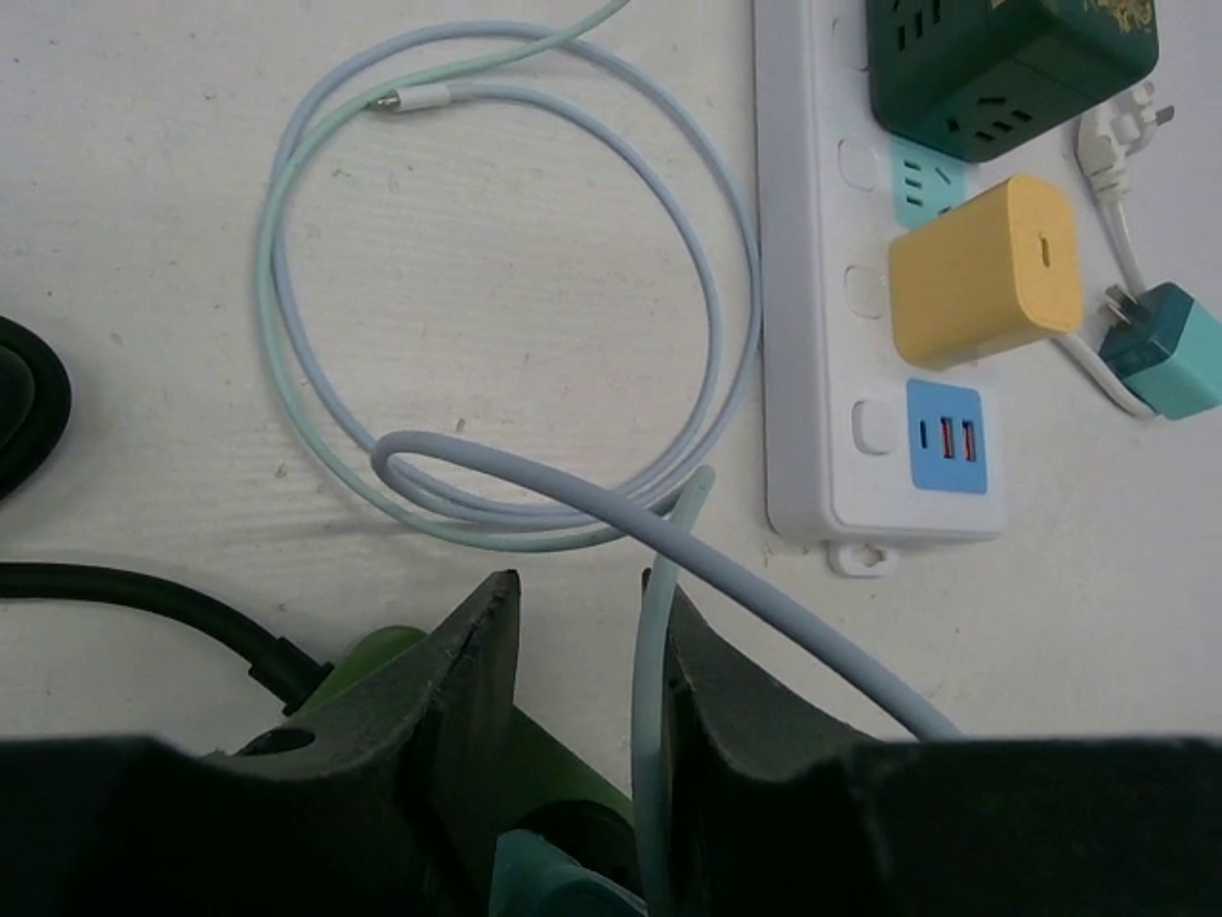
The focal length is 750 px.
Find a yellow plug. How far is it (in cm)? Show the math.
Position in the image: (986, 281)
Endpoints: (963, 206), (1005, 350)
Span in the image = sqrt((1005 - 963)**2 + (350 - 206)**2) = 150 px
Real span ~ 4.2 cm
Distance = focal length * real span / span in the image = 750 * 4.2 / 150 = 21.0 cm
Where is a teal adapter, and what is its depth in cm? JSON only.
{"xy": [1165, 354], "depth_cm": 30.4}
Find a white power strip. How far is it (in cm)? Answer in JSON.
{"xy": [871, 476], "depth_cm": 21.2}
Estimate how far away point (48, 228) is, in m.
0.15
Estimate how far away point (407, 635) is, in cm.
16.9
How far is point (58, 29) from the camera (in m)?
0.16
